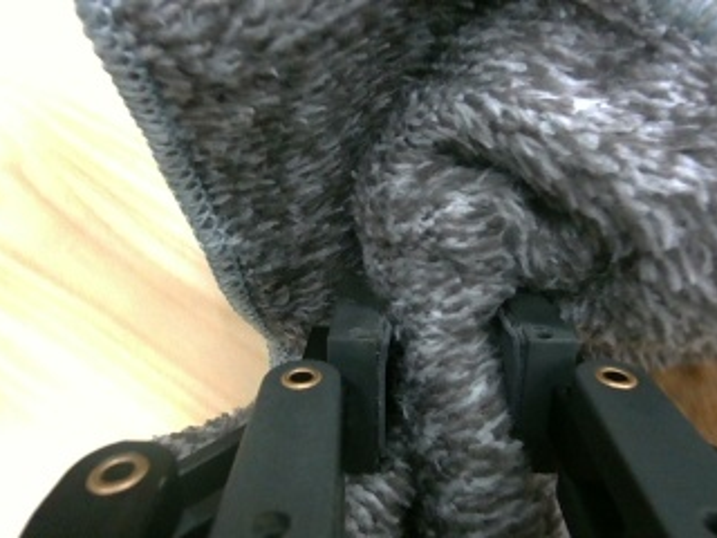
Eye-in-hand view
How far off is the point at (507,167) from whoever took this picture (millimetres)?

76 mm

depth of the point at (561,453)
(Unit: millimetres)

71 mm

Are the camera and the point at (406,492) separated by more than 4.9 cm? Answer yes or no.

Yes

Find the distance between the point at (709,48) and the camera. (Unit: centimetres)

6.6 cm

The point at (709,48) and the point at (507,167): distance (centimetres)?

3.2 cm

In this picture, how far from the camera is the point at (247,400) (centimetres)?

18.6 cm

